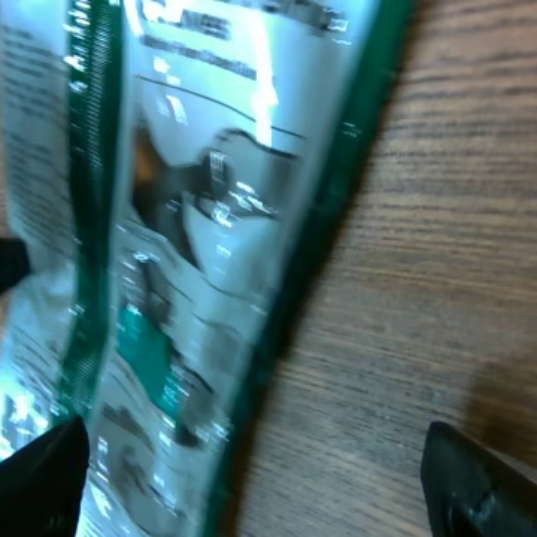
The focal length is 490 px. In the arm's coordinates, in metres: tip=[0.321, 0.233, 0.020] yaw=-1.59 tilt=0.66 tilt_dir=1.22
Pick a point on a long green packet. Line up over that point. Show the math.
Long green packet: pixel (257, 148)
Going straight down, the gripper lands at: (329, 385)
Gap right in the picture ≈ -0.016 m
Gap up in the picture ≈ 0.058 m
Picture right, in the arm's axes = (cos(yaw), sin(yaw)) = (cos(-1.59), sin(-1.59)) = (-0.019, -1.000)
Picture up, in the arm's axes = (-sin(yaw), cos(yaw)) = (1.000, -0.019)
Move = gap right × picture right + gap up × picture up = -0.016 × (-0.019, -1.000) + 0.058 × (1.000, -0.019) = (0.058, 0.015) m
New position = tip + move = (0.321, 0.233) + (0.058, 0.015) = (0.379, 0.248) m
Distance to move = √(0.058² + 0.015²) = 0.060 m
Already lined up (within 0.02 m)? 0.060 ≥ 0.02, so no
